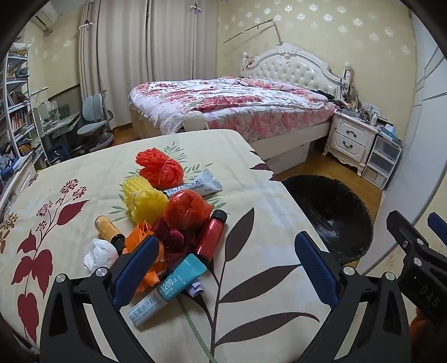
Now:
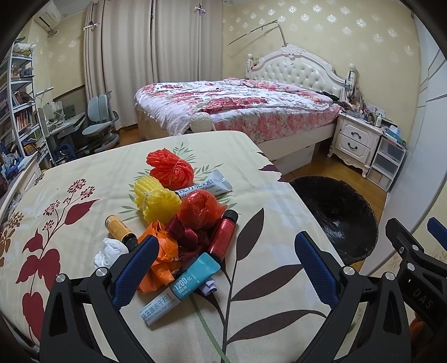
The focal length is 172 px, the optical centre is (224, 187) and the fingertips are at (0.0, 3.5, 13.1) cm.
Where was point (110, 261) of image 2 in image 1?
[98, 262]
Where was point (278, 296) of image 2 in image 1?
[268, 298]
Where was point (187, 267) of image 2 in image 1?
[174, 269]
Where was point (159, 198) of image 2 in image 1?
[146, 198]
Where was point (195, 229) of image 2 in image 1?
[181, 230]
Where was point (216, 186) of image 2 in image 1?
[205, 185]
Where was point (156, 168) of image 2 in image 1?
[145, 167]
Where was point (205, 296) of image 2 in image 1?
[192, 297]
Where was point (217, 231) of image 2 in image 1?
[205, 231]
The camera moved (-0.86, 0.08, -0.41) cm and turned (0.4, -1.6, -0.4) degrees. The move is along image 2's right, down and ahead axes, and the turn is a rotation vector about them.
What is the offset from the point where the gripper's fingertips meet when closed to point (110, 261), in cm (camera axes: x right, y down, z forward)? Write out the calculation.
Same point in image 1: (98, 262)
Lens distortion: too large to triangulate
Estimated depth ≈ 13.2 cm
Right of the camera ≈ -11.5 cm
Down from the camera ≈ 7.4 cm
Offset = (right, down, depth) − fingertips = (-11.5, 7.4, 13.2) − (0.0, 3.5, 13.1) = (-11.5, 3.9, 0.1) cm
Is that point where the fingertips would close? no
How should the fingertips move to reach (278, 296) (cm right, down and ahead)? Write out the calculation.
Same point in image 1: (268, 298)
Lens distortion: too large to triangulate
Estimated depth ≈ 14.7 cm
Right of the camera ≈ 5.7 cm
Down from the camera ≈ 11.4 cm
Offset = (right, down, depth) − fingertips = (5.7, 11.4, 14.7) − (0.0, 3.5, 13.1) = (5.7, 7.9, 1.6) cm
Is that point where the fingertips would close? no
